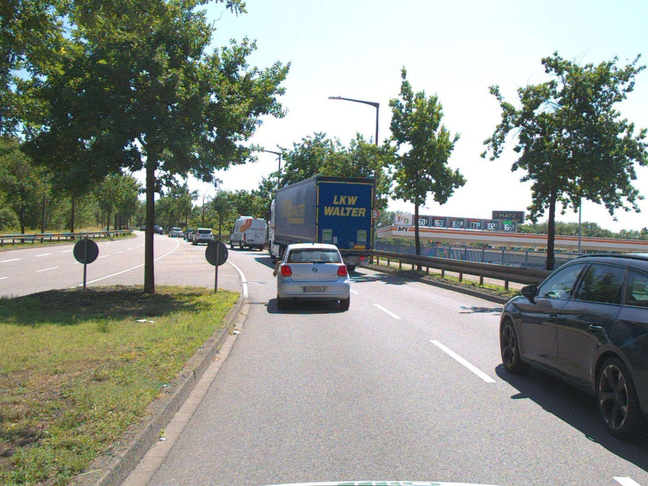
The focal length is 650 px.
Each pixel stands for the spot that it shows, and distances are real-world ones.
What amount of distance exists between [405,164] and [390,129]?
5.17 ft

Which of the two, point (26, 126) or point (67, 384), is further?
point (26, 126)

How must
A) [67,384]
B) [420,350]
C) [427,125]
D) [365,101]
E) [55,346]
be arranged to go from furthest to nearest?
[365,101] → [427,125] → [420,350] → [55,346] → [67,384]

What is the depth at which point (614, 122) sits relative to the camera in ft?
52.3

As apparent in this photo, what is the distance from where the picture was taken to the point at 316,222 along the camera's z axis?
91.6ft

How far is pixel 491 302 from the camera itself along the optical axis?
16.6 m

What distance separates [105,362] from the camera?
7.68m

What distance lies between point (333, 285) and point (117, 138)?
5376 millimetres

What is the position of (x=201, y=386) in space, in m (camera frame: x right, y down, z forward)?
(-1.28, 1.44, 6.94)

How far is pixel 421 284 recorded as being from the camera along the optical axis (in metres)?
22.8

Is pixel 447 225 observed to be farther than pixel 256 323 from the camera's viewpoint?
Yes

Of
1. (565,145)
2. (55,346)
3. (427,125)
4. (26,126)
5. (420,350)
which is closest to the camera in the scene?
(26,126)

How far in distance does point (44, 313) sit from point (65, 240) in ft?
173

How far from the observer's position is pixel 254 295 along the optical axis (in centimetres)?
1836

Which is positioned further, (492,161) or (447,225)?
(447,225)

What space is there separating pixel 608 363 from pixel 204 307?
976 cm

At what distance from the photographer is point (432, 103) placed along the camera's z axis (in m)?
26.8

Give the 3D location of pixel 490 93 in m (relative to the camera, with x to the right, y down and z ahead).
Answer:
(4.45, -3.82, 17.29)

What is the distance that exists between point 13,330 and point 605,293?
8.52 meters

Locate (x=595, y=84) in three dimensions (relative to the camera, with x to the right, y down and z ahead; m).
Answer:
(7.13, -3.97, 16.85)

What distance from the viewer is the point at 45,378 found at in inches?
266

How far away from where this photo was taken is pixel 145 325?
11025mm

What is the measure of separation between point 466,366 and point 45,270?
23.8 metres
